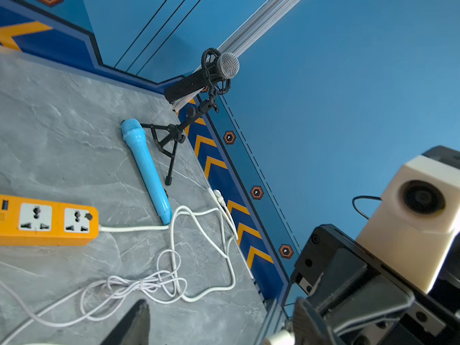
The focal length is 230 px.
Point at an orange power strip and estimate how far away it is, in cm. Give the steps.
Position in the image: (16, 217)
Edge pixels: (16, 245), (17, 197)
Size in pixels = √((17 - 16)² + (245 - 197)²) = 48 px
True size ≈ 5.7 cm
Distance = focal length · true size / size in pixels = 230 · 5.7 / 48 = 27.3 cm
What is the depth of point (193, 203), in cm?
62.9
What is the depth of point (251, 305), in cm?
63.3
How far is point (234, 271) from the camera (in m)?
0.638
